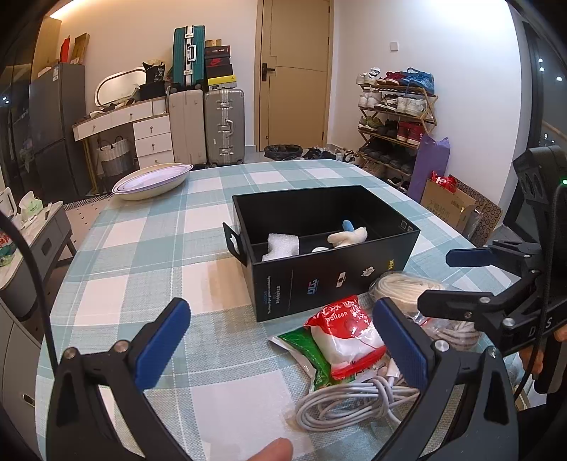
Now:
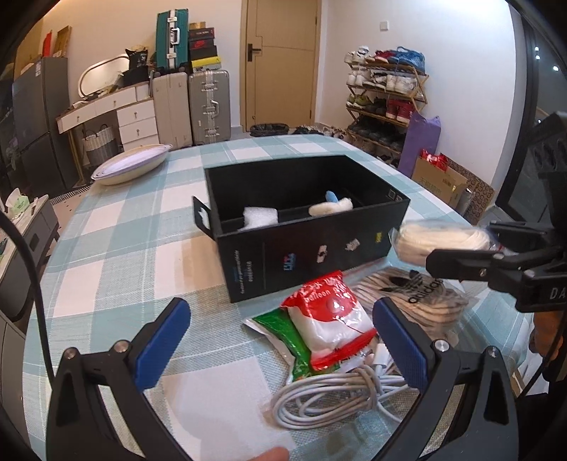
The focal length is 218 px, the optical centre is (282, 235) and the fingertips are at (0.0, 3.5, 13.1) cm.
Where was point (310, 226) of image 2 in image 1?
[332, 256]
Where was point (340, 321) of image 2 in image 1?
[356, 338]
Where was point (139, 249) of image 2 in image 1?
[164, 267]
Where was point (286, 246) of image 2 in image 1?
[310, 273]
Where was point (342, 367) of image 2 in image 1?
[357, 378]
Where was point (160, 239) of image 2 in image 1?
[185, 259]
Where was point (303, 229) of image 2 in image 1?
[325, 258]
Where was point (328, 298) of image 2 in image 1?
[346, 318]
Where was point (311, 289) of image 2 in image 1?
[331, 311]
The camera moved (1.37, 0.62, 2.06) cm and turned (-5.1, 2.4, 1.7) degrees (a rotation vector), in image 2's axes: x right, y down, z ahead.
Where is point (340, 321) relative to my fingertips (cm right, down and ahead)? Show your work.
In image 1: (356, 338)
Lens distortion: too large to triangulate
Depth ≈ 13.8 cm
Right of the camera ≈ 4.0 cm
Down from the camera ≈ 5.8 cm
From the fingertips = (right, down, depth) − fingertips = (4.0, 5.8, 13.8) − (0.0, 3.5, 13.1) = (4.0, 2.3, 0.7) cm
Is that point where the fingertips would close? no
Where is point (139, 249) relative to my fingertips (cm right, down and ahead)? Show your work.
In image 1: (164, 267)
Lens distortion: too large to triangulate
Depth ≈ 21.8 cm
Right of the camera ≈ -17.0 cm
Down from the camera ≈ 1.6 cm
From the fingertips = (right, down, depth) − fingertips = (-17.0, 1.6, 21.8) − (0.0, 3.5, 13.1) = (-17.0, -1.9, 8.7) cm
Is that point where the fingertips would close? no
